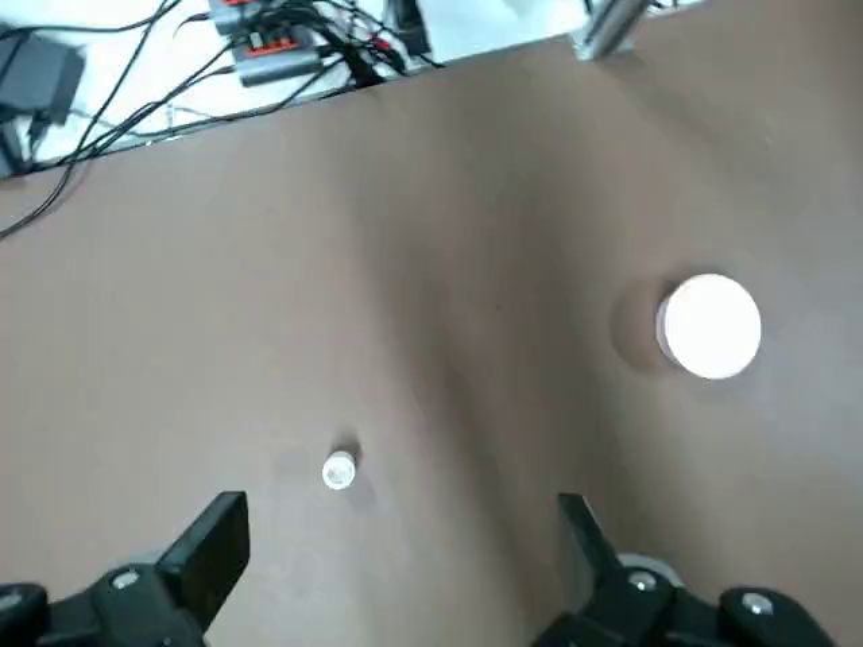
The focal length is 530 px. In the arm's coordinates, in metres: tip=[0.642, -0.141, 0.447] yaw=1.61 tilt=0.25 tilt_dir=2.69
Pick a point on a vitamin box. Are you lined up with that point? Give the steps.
Vitamin box: at (337, 469)
Where the gripper would land: (387, 410)
Offset right in the picture ≈ -0.052 m
Offset up in the picture ≈ -0.059 m
Picture right, in the arm's axes = (cos(yaw), sin(yaw)) = (cos(1.61), sin(1.61)) = (-0.039, 0.999)
Picture up, in the arm's axes = (-sin(yaw), cos(yaw)) = (-0.999, -0.039)
Move = offset right · picture right + offset up · picture up = -0.052 · (-0.039, 0.999) + (-0.059) · (-0.999, -0.039) = (0.061, -0.050) m
New position = tip + move = (0.642, -0.141) + (0.061, -0.050) = (0.703, -0.191) m
Length of the move = √(0.061² + (-0.050)²) = 0.079 m
Lined up (within 0.02 m)? 0.079 ≥ 0.02, so no
